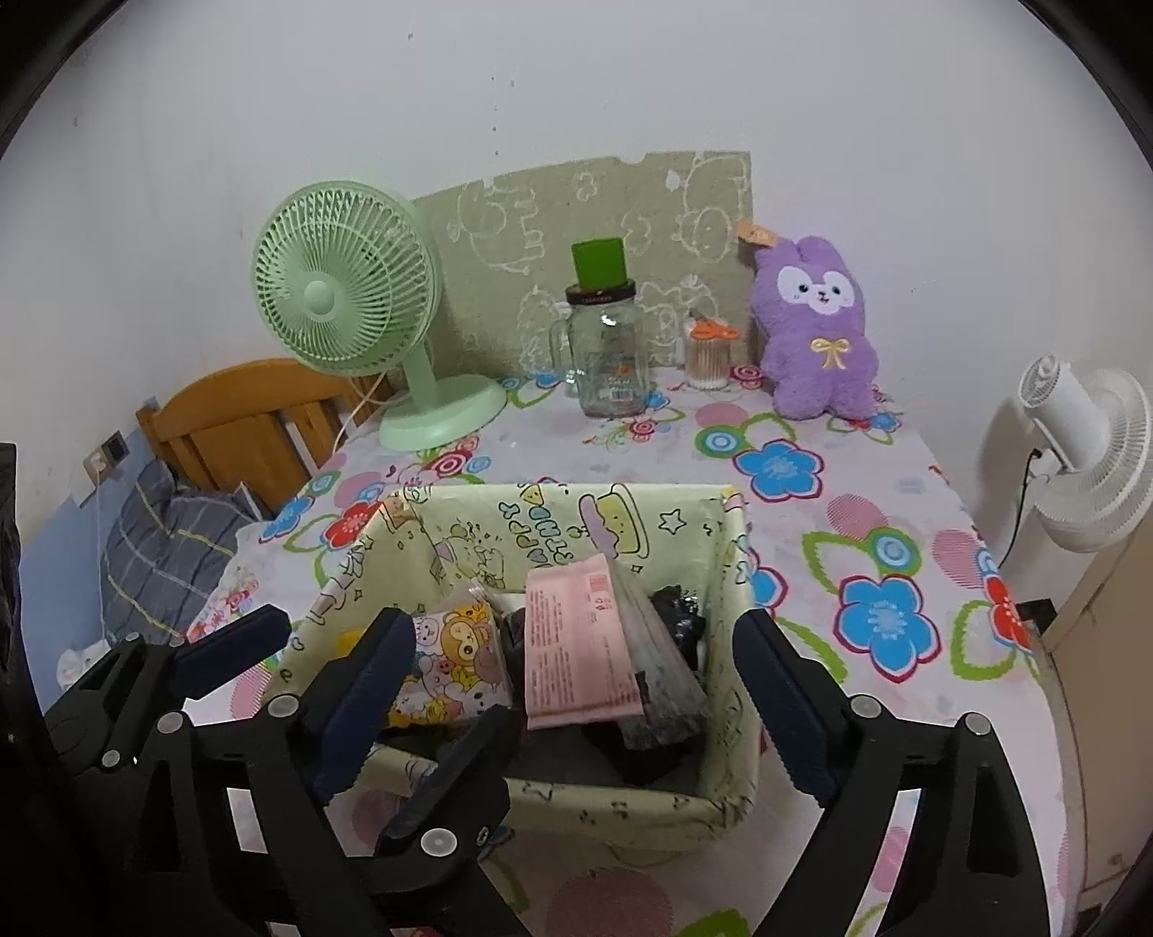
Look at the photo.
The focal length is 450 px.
Input: Determine whether the pink packet is wider than 0.09 metres. (yes/no)
Output: No
Input: Report the point-to-point distance between the purple plush toy located at (818, 359) and the pink packet located at (578, 668). [metres] Tell me briefly.
Output: Looks like 0.394 metres.
